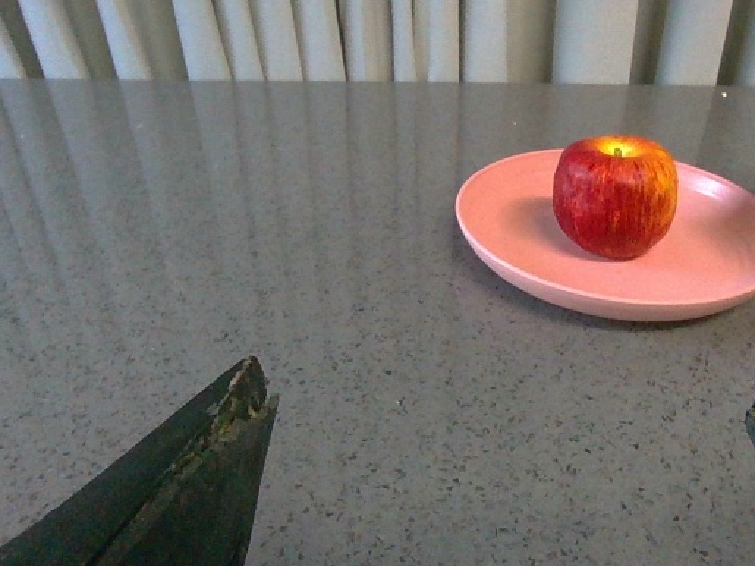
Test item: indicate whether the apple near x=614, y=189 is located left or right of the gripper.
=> right
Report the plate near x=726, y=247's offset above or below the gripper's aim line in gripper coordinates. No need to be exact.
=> 11 centimeters down
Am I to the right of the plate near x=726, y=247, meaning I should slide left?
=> no
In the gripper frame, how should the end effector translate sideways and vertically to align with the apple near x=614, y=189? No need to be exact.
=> 8 centimeters right and 6 centimeters down
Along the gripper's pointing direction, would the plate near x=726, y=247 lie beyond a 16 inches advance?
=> no
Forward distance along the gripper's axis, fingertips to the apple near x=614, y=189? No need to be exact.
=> 21 centimeters
